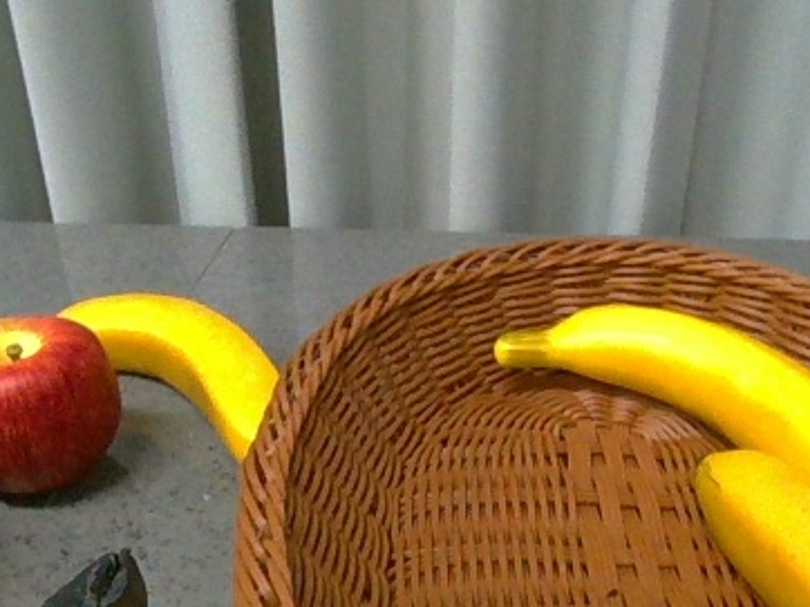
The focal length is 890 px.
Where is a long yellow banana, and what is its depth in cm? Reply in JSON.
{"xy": [175, 341], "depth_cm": 41.2}
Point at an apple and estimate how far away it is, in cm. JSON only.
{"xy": [23, 386], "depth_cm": 33.7}
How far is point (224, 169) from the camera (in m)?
0.62
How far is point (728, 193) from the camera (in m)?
0.65
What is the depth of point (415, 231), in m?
0.64
